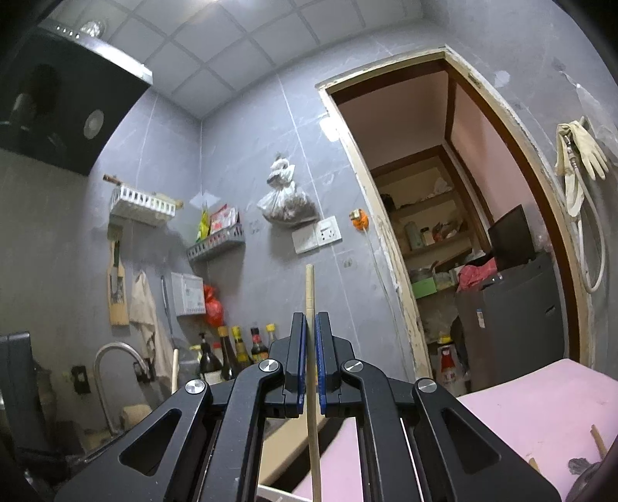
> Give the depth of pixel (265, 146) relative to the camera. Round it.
Approximately 100 cm.
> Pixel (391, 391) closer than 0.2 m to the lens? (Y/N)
Y.
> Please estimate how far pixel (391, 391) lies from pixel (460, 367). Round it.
Roughly 176 cm.
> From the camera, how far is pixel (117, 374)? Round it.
49 cm from the camera.
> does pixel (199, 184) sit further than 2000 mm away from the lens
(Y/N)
N.
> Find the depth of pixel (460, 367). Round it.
Close to 128 cm.
